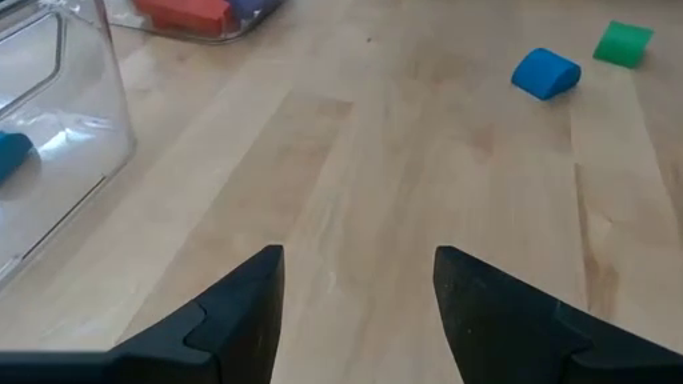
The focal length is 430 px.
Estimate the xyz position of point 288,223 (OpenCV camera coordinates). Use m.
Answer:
(-0.027, 0.016, 0.218)

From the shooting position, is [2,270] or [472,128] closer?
[2,270]

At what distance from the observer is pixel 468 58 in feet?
1.114

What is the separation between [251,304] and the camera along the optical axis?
0.074m

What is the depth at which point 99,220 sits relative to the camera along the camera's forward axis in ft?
0.708

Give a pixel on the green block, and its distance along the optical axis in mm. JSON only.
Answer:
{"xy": [622, 43], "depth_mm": 328}

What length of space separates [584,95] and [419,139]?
0.429 ft

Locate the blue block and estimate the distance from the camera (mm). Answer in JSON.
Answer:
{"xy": [544, 72], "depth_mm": 296}

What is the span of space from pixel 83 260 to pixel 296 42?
0.236 metres

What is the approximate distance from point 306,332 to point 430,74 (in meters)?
0.220

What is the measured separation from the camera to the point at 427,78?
318mm

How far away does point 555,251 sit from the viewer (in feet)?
0.689

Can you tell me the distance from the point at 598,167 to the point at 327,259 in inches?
6.60

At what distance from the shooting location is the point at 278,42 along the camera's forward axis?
1.159 feet

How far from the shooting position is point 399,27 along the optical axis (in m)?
0.375

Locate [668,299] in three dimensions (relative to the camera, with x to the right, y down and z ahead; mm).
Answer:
(142, 47, 193)

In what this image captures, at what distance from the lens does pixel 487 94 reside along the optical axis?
12.01 inches

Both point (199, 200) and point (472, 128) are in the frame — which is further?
point (472, 128)

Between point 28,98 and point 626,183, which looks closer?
point 28,98
